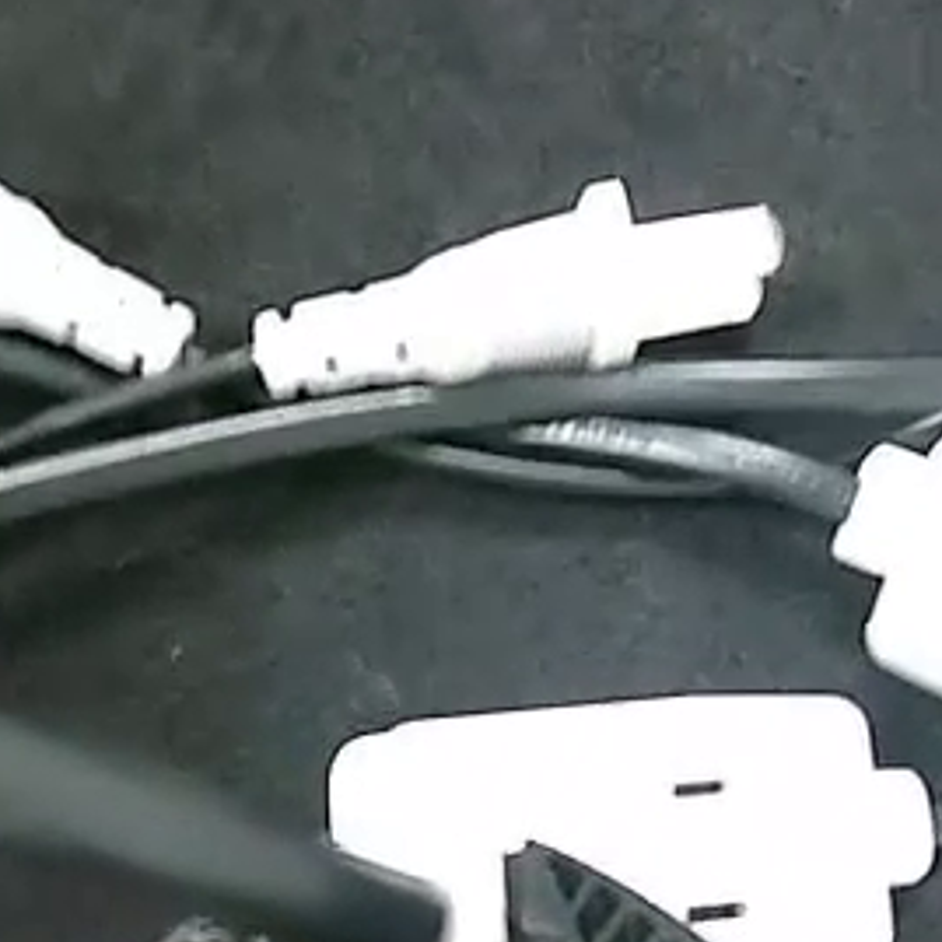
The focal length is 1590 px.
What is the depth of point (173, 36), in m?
0.177
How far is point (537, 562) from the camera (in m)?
0.174
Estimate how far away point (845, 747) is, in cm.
13.8
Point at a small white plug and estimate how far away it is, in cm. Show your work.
Position in the image: (576, 288)
Endpoints: (272, 389), (773, 218)
Size in pixels = sqrt((773 - 272)^2 + (389 - 218)^2) = 529 px
Actual size ≈ 5.5 cm
Distance from the camera = focal length * actual size / size in pixels = 1590 * 5.5 / 529 = 16.5 cm
